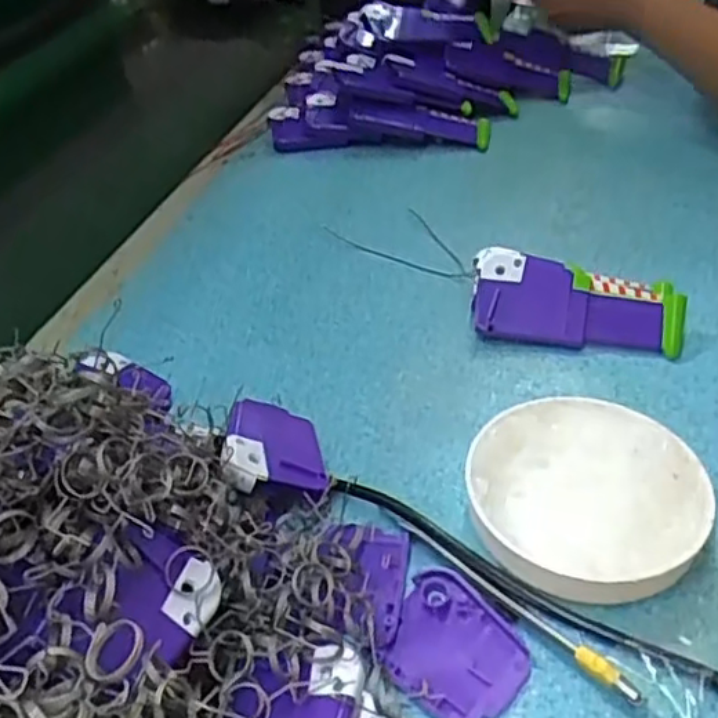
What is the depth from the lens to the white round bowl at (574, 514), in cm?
37.1
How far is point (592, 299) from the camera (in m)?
0.46
